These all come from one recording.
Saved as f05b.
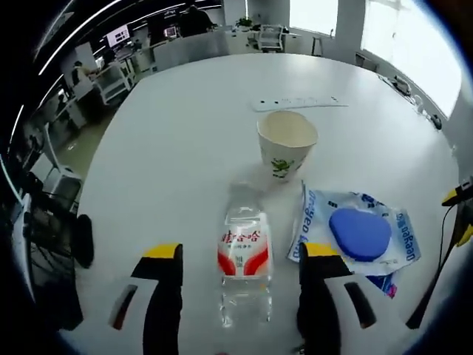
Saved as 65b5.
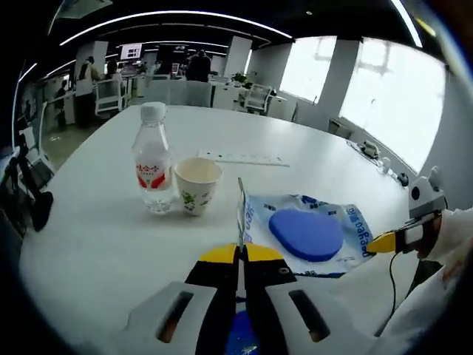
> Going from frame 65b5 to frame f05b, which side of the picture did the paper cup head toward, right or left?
right
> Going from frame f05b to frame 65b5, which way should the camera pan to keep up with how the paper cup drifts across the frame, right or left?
left
